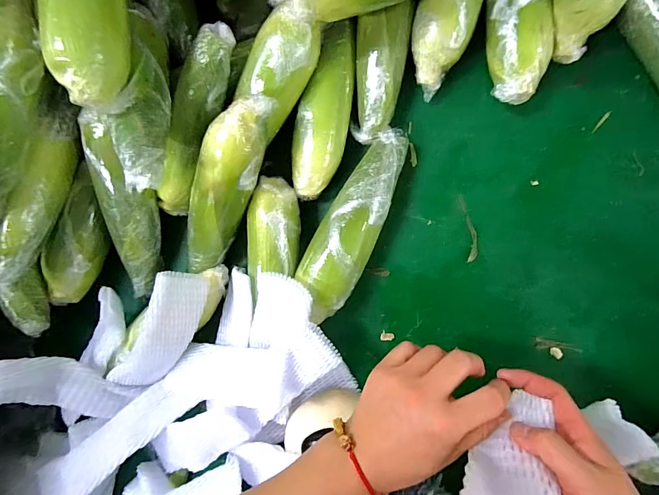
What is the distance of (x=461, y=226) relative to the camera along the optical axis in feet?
1.46

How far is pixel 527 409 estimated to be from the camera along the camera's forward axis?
0.29m

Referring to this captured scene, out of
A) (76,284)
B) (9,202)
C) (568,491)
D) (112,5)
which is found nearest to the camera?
(568,491)

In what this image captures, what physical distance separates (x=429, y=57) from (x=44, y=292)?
535 millimetres

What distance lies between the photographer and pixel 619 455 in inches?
12.73

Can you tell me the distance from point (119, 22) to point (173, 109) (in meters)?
0.09

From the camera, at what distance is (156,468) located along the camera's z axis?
51.4cm

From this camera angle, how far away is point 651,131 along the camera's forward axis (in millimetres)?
412

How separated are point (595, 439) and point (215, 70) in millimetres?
456

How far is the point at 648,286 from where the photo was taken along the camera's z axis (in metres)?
0.42

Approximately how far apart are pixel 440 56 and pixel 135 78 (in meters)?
0.31

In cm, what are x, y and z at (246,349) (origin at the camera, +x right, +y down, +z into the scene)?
(-9.5, 11.8, 43.7)

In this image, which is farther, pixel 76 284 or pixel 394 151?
pixel 76 284

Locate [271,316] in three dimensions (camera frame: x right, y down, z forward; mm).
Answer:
(-64, 76, 422)

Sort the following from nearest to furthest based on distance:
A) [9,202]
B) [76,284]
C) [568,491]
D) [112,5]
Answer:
[568,491] → [112,5] → [9,202] → [76,284]

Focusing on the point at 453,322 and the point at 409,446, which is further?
the point at 453,322

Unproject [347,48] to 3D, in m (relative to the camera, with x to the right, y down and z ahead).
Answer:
(0.021, -0.222, 0.423)

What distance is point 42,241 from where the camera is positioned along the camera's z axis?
0.44m

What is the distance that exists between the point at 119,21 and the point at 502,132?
0.41 m

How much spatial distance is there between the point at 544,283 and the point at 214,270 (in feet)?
1.25

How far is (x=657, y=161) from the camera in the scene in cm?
41.0

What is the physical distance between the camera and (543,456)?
25.9 cm
